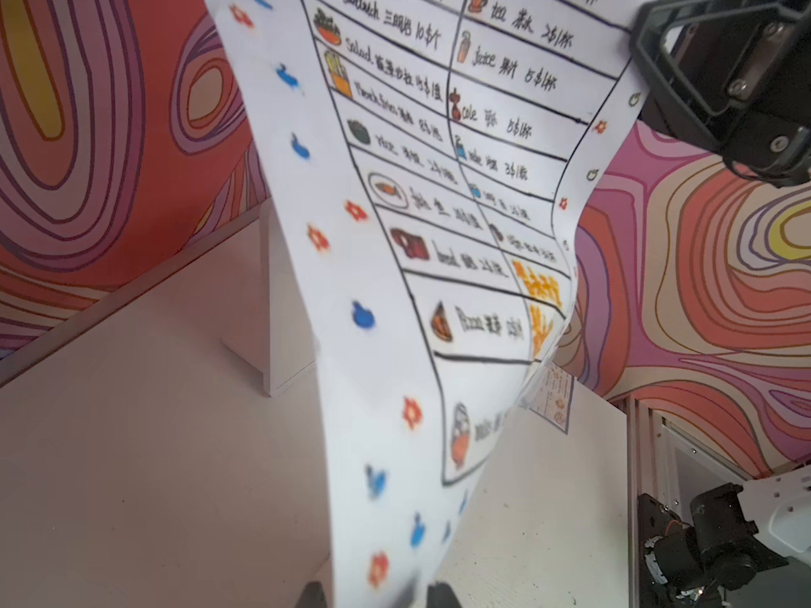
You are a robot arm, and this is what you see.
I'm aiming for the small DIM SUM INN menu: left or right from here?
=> right
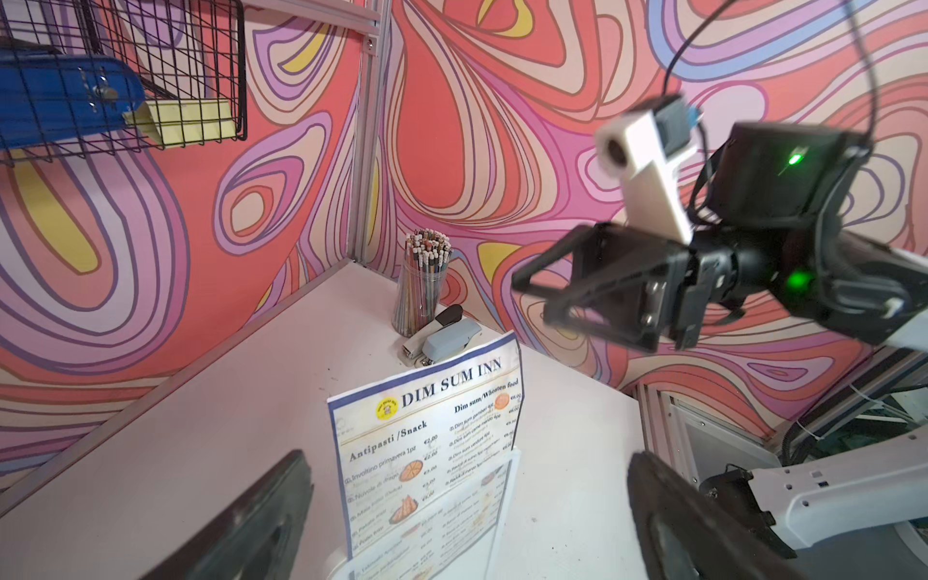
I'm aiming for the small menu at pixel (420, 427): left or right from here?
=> left
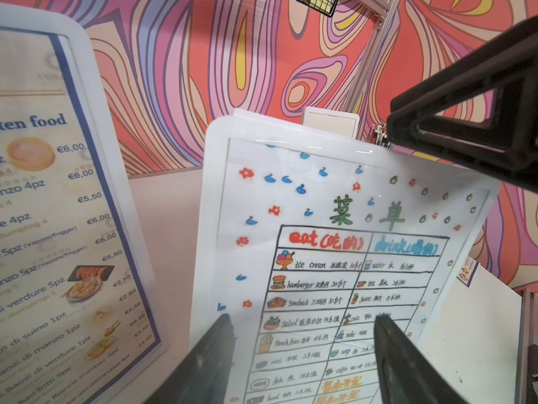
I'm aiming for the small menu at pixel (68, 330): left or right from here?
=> left
